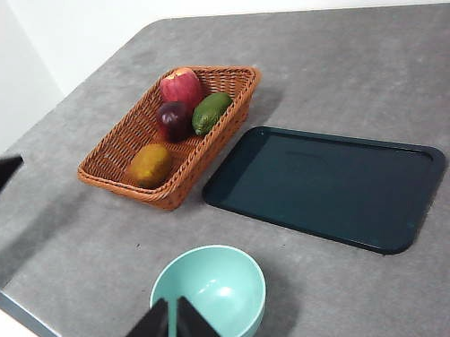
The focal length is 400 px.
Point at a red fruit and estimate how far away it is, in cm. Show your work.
Pixel: (182, 85)
Endpoints: (167, 102), (199, 80)
Size in pixels = sqrt((199 - 167)^2 + (102 - 80)^2) = 39 px
Physical size ≈ 6.4 cm
Distance from the camera = focal length * physical size / size in pixels = 400 * 6.4 / 39 = 65.6 cm
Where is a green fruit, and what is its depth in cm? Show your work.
Pixel: (208, 112)
Endpoints: (195, 129), (224, 92)
Size in pixels = sqrt((224 - 195)^2 + (129 - 92)^2) = 47 px
Physical size ≈ 7.2 cm
Distance from the camera = focal length * physical size / size in pixels = 400 * 7.2 / 47 = 61.3 cm
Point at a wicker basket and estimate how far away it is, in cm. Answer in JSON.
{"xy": [102, 169], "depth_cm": 65.3}
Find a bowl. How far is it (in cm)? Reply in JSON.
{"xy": [220, 278], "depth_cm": 46.1}
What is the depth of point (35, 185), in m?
0.756
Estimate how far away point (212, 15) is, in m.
0.979
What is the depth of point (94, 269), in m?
0.561
